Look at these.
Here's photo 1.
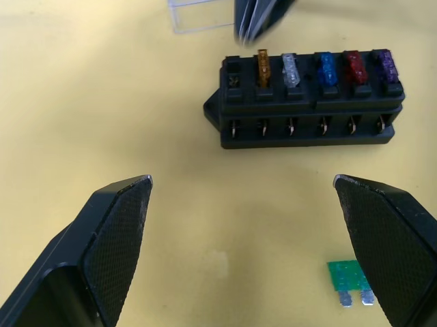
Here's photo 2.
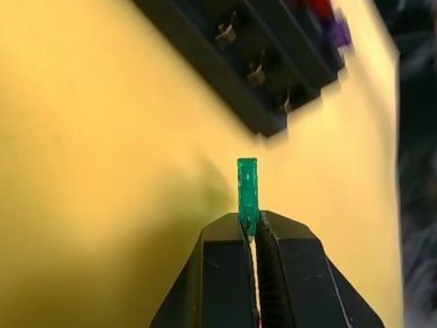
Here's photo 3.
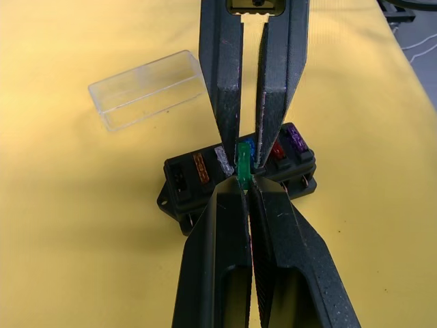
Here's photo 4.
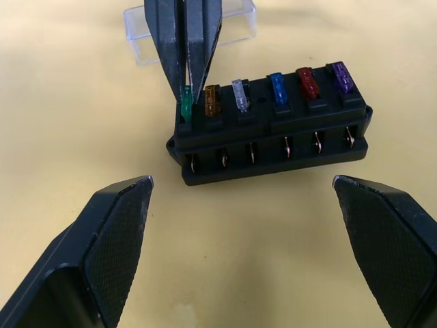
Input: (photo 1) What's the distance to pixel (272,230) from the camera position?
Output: ~5.2 inches.
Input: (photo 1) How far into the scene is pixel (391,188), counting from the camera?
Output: ~3.1 inches.
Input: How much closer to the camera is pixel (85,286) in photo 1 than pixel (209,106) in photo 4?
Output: 2.9 inches.
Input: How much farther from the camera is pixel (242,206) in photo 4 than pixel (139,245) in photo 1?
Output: 2.1 inches.
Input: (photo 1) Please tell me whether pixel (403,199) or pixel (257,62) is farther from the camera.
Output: Pixel (257,62).
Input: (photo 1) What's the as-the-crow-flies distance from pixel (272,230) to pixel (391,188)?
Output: ~2.6 inches.
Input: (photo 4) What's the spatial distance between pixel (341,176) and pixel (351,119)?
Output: ~1.6 inches.
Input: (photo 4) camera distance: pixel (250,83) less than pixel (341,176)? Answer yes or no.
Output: No.
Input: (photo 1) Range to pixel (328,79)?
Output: ~5.2 inches.
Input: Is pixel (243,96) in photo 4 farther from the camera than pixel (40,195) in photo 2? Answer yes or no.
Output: Yes.
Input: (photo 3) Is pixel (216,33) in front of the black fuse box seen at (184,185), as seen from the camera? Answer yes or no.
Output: Yes.
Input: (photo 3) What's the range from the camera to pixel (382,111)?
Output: ~8.8 inches.
